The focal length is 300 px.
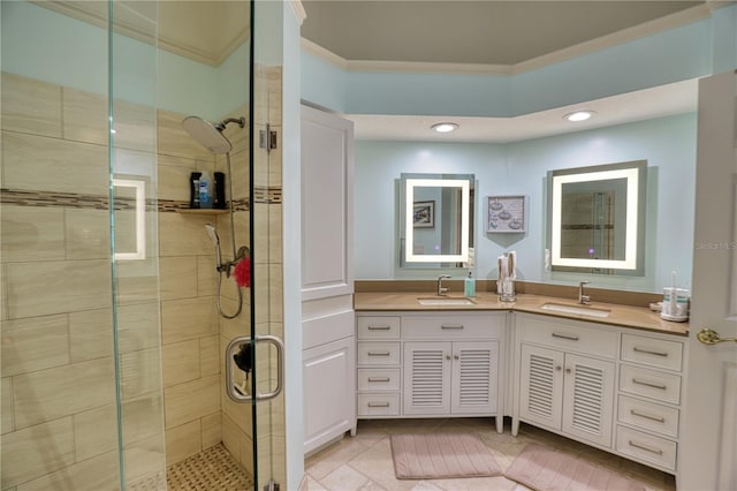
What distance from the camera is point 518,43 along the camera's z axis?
208 centimetres

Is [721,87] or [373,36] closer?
[721,87]

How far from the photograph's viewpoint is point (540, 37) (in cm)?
203

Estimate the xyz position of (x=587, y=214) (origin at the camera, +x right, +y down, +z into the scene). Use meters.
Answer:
(1.72, -0.24, 2.39)

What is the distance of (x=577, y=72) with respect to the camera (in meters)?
1.95

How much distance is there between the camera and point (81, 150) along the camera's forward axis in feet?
4.33

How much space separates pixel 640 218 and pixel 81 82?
3.36 m

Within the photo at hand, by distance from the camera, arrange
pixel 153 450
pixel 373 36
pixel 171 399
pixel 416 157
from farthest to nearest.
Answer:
pixel 416 157, pixel 373 36, pixel 171 399, pixel 153 450

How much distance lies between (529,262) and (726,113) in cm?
148

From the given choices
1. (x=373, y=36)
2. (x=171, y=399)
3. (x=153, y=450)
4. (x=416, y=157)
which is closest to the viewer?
(x=153, y=450)

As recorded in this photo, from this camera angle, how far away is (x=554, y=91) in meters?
2.02

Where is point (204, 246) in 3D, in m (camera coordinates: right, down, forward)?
(-0.88, 0.00, 1.64)

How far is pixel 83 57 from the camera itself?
1.32m

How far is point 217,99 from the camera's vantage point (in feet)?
4.65

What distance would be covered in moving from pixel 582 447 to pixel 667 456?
479 mm

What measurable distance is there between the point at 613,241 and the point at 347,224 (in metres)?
2.01

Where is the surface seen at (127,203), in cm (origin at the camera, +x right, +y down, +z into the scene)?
(-100, -17, 126)

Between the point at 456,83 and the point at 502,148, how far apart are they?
868 mm

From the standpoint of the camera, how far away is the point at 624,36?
5.86 ft

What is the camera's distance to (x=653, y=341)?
1.71m

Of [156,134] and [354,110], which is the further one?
[354,110]

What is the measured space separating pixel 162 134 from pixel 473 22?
2045 mm

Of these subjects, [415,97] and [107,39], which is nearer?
[107,39]
